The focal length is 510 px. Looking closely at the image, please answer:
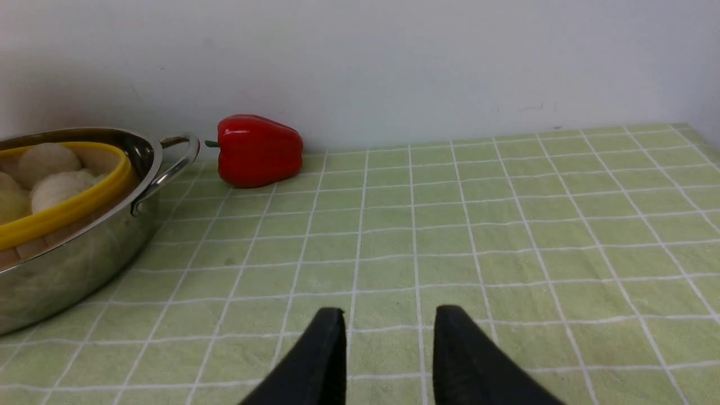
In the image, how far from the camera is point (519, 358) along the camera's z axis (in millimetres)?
298

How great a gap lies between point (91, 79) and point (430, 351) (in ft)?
1.521

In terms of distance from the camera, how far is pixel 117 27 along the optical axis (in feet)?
1.670

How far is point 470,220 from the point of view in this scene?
42.6cm

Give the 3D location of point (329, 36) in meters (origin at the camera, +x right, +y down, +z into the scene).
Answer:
(-0.040, -0.172, 0.503)

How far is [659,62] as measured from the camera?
50.2cm

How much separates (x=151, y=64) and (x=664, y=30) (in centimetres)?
50.6

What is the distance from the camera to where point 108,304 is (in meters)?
0.389

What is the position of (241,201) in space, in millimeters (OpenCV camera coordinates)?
(-128, -10, 502)

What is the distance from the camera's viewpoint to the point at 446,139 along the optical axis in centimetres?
56.3

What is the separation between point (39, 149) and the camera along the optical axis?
1.493 feet

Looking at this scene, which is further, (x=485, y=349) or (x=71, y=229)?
(x=71, y=229)

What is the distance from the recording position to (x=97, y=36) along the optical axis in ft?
1.689

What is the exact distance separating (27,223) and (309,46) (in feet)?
0.964

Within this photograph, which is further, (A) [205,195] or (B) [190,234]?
(A) [205,195]

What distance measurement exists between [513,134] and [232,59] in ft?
1.007

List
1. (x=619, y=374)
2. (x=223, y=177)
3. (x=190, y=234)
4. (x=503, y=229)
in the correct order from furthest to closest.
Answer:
(x=223, y=177)
(x=190, y=234)
(x=503, y=229)
(x=619, y=374)

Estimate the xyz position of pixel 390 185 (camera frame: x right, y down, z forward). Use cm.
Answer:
(1.9, -2.5, 49.3)

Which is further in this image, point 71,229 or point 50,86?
point 50,86

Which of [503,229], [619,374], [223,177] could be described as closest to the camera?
[619,374]

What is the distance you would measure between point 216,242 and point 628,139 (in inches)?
16.08

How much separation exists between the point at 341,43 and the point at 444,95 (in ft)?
0.387

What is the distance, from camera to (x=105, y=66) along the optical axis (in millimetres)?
534
